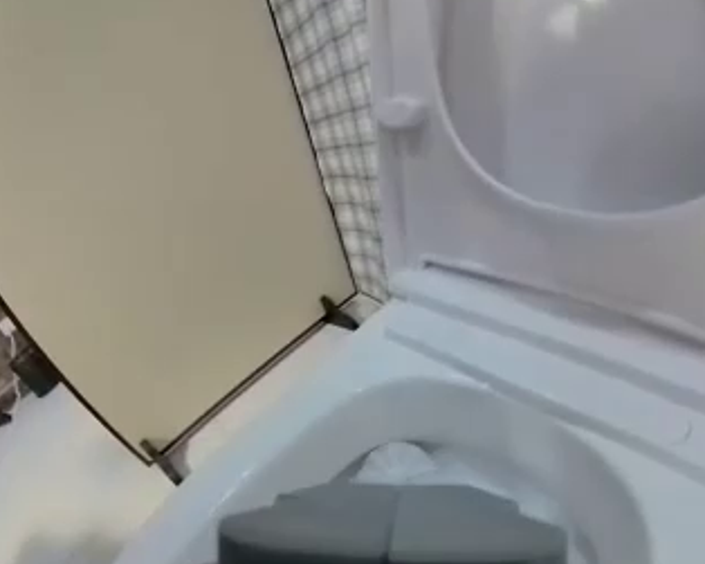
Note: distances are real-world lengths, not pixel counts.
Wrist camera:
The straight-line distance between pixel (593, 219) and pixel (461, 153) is 10.7 centimeters.
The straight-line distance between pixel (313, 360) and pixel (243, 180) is 56.0 centimeters.
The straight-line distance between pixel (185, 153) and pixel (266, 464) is 84.7 centimeters.
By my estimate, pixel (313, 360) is 103.7 centimeters from the camera.
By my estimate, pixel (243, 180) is 95.3 centimeters from the camera.
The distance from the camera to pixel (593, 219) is 18.5 centimeters.
